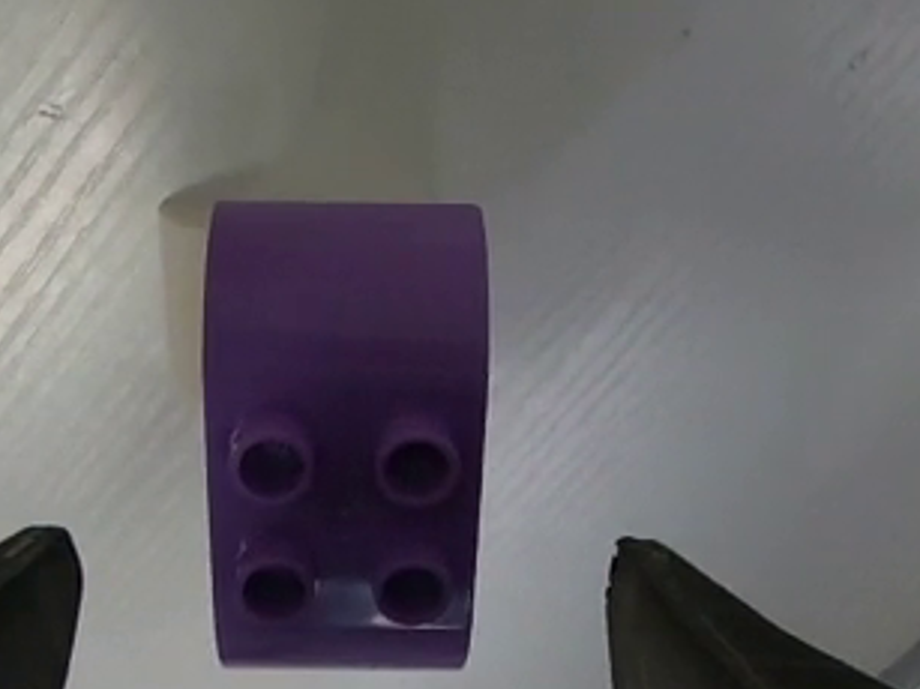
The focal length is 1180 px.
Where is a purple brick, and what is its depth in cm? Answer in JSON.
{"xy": [346, 328], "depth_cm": 12.9}
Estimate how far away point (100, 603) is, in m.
0.231
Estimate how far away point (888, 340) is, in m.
0.210
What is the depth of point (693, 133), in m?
0.193
